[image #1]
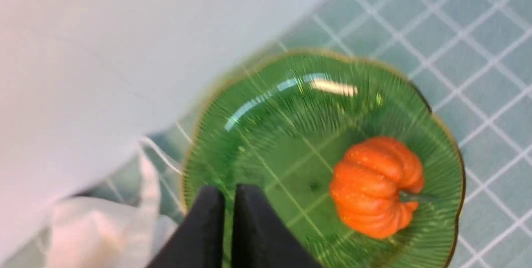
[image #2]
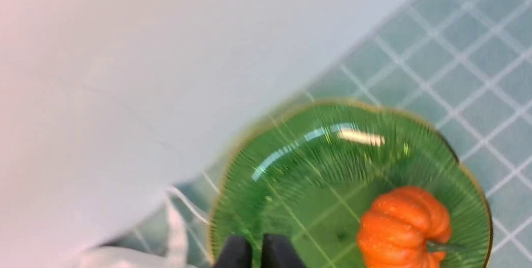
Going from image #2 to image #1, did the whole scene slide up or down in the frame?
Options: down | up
up
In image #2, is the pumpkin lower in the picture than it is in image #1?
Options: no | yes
yes
